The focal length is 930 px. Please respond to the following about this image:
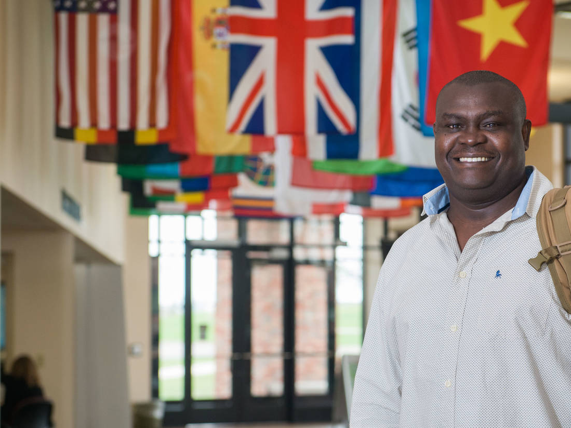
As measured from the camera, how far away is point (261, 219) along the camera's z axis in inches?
650

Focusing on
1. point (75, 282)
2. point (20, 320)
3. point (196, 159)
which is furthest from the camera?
point (75, 282)

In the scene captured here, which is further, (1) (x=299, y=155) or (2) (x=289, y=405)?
(2) (x=289, y=405)

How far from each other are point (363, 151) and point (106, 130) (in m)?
2.22

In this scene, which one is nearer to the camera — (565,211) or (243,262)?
(565,211)

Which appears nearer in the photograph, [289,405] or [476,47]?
[476,47]

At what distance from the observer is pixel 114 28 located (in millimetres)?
6468

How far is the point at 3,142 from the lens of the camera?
678 centimetres

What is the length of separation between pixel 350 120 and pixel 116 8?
1919mm

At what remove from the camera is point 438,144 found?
1833 mm

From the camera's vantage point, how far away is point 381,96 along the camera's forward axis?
5.66 m

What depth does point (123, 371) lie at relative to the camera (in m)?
13.7

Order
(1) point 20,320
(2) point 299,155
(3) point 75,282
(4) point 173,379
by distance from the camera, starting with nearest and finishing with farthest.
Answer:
(2) point 299,155 < (1) point 20,320 < (3) point 75,282 < (4) point 173,379

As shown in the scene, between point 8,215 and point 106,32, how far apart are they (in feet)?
8.66

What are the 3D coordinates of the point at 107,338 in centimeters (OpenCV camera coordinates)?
(-258, 182, 1375)

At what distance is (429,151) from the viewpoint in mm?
6195

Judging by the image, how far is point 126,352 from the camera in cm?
1390

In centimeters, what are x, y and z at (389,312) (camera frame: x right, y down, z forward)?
(21, 20, 191)

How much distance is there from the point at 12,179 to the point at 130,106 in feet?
4.03

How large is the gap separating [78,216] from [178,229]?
5.79 meters

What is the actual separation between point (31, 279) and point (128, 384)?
420 cm

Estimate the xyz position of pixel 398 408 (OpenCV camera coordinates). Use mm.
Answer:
(236, 406, 1922)

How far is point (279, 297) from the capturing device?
16.2m
